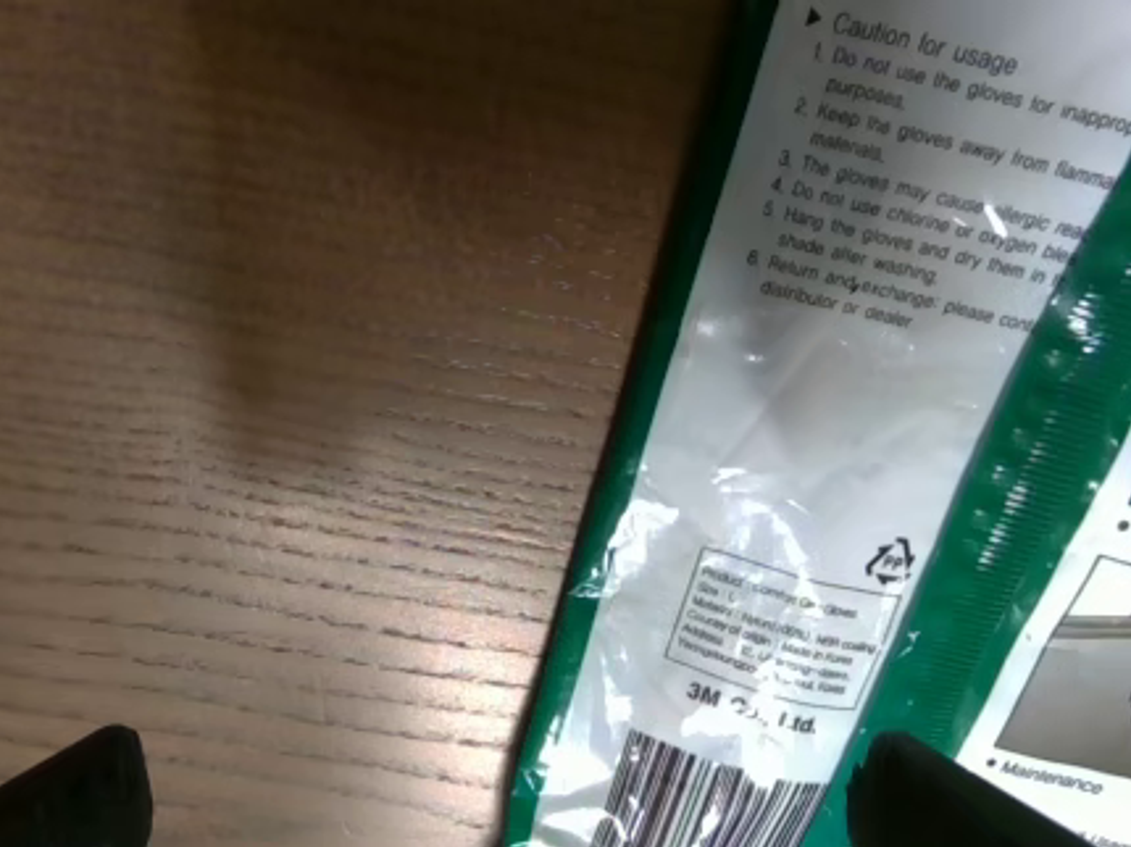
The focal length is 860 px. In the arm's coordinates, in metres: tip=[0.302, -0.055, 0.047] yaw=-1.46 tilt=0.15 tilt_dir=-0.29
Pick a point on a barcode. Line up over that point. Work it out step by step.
Barcode: pixel (703, 827)
Spot straight below the gripper: (471, 564)
Error right in the picture ≈ 0.041 m
Error up in the picture ≈ -0.046 m
Picture right, in the arm's axes = (cos(yaw), sin(yaw)) = (cos(-1.46), sin(-1.46)) = (0.111, -0.994)
Picture up, in the arm's axes = (-sin(yaw), cos(yaw)) = (0.994, 0.111)
Move = error right × picture right + error up × picture up = 0.041 × (0.111, -0.994) + (-0.046) × (0.994, 0.111) = (-0.041, -0.046) m
Target = tip + move = (0.302, -0.055) + (-0.041, -0.046) = (0.261, -0.101) m
Length of the move = √((-0.041)² + (-0.046)²) = 0.062 m
Already lined up (within 0.02 m)? 0.062 ≥ 0.02, so no
